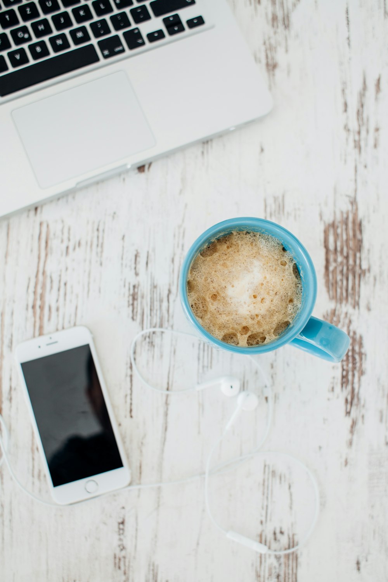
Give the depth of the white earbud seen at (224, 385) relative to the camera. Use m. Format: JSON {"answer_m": 0.484}
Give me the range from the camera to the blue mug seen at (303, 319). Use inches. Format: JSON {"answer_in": 15.6}
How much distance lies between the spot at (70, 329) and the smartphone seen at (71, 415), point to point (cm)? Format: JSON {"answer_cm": 7.1}
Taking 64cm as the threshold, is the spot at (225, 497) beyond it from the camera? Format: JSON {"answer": false}
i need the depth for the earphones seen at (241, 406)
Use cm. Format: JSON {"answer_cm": 48.5}
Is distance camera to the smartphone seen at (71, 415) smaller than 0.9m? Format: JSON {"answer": true}
